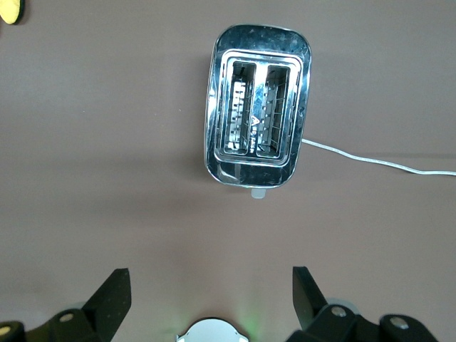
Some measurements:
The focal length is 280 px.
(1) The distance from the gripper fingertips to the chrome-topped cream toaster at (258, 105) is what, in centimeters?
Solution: Approximately 31.3 cm.
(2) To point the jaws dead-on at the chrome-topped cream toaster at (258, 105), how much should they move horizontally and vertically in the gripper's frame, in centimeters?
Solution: 5.7 cm to the right / 13.2 cm up.
